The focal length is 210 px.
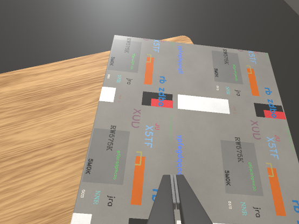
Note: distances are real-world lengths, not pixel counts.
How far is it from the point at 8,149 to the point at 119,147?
124mm

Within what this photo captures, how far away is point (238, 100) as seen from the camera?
0.21m

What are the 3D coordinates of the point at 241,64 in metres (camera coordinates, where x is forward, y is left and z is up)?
(0.241, -0.107, 0.056)

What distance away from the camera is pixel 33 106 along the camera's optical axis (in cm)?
24.3

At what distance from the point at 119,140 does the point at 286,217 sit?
14.9 centimetres

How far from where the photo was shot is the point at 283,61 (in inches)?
12.23

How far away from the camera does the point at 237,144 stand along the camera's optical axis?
0.19m

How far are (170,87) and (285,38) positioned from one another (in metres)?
0.25

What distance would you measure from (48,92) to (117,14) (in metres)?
0.17

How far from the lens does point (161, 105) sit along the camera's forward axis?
0.20 metres

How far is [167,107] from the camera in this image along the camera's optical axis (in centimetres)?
20.5

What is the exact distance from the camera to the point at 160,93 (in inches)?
8.38

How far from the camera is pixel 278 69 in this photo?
302mm

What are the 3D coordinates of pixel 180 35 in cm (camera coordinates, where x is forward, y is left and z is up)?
(32.3, -4.9, 11.9)

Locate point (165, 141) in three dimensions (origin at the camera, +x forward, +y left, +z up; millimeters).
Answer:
(187, -15, -26)

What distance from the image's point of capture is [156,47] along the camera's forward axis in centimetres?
24.5

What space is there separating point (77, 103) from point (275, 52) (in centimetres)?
30.0

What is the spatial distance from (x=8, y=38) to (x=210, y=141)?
0.30 m
